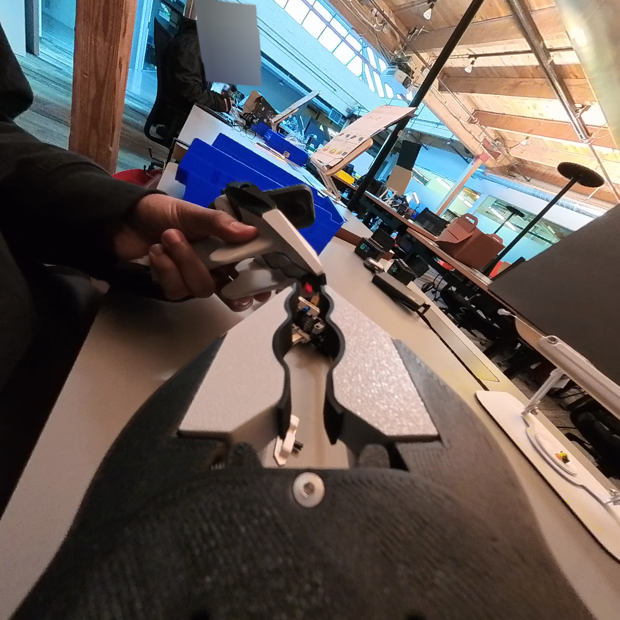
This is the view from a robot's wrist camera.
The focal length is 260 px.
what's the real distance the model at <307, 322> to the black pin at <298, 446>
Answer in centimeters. About 13.4 cm.
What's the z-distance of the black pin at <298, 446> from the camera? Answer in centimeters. About 20.0 cm.
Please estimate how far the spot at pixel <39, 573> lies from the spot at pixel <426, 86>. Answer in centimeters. About 193.9 cm.
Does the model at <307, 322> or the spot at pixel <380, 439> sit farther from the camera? The model at <307, 322>.
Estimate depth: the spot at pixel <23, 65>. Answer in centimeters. About 280.5 cm.
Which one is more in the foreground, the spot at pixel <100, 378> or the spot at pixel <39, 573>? The spot at pixel <39, 573>.
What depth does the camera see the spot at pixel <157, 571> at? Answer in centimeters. About 4.0 cm.
